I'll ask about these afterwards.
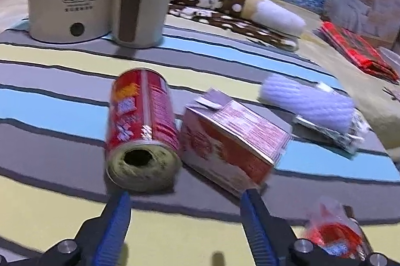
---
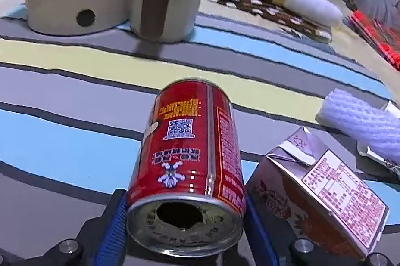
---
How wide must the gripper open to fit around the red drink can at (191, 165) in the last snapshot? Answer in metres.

About 0.047 m.

